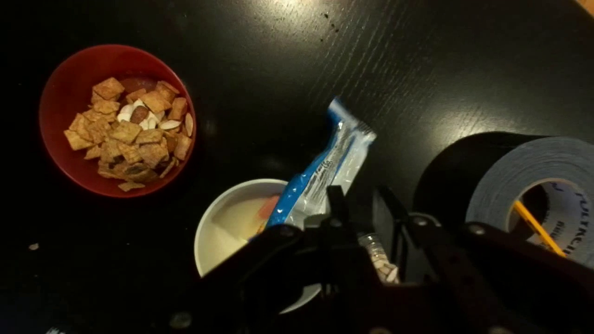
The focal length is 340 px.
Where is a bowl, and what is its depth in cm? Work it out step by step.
Pixel: (120, 61)
Edges: (117, 45), (117, 197)
Apparent size = 197 - 45 = 152 px
Physical size ~ 11.9 cm
Distance from the camera = focal length * physical size / apparent size = 340 * 11.9 / 152 = 26.6 cm
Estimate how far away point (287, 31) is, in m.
0.311
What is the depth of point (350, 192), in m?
0.336
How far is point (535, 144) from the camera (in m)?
0.281
